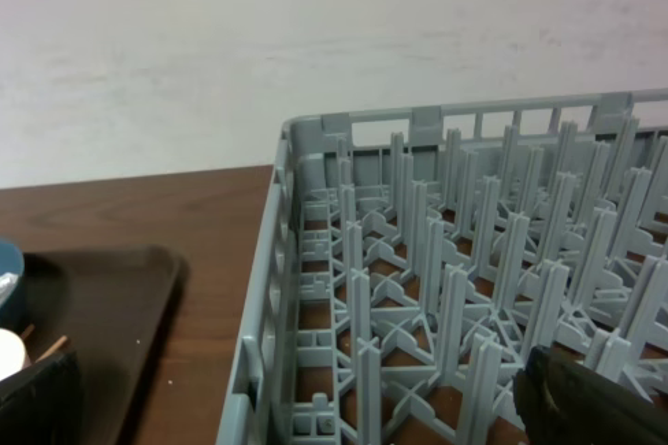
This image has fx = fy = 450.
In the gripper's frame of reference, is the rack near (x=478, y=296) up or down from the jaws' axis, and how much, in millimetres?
It's 114 mm down in the gripper's frame.

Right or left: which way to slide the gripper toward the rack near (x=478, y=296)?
Right, as far as I can tell.

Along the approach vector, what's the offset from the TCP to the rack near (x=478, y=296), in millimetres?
Approx. 207 mm.

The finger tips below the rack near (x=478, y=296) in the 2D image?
Yes.

